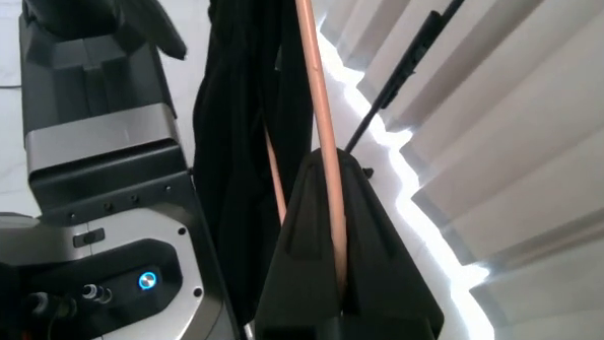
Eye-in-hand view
The camera is separated from point (187,319) by 285 millimetres.
Out of point (390,184) and point (65,61), closest to the camera is point (65,61).
Depth comparison of point (111,172) and point (182,90): the farther is point (182,90).
The distance from the camera to point (480,60) comes out to 1054 millimetres.
